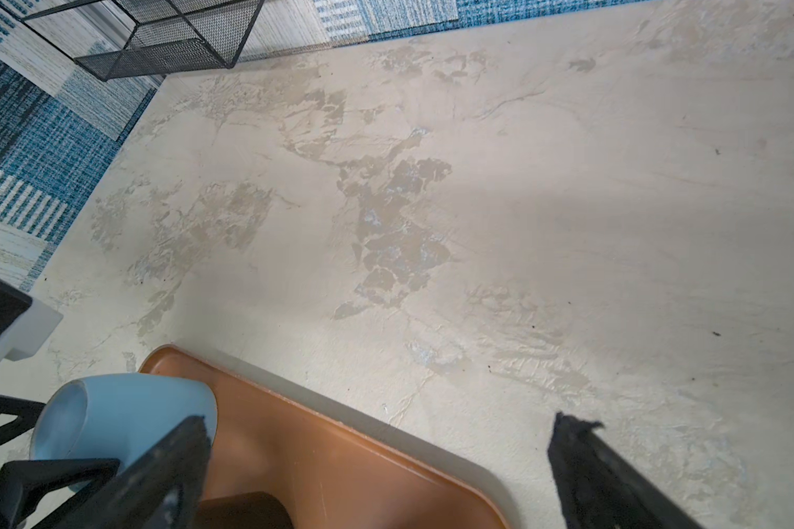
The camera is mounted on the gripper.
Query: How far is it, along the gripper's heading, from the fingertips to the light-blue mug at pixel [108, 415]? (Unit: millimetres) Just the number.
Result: 109
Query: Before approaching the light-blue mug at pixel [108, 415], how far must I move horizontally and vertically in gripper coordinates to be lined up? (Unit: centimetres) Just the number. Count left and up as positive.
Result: (+18.7, -12.6)
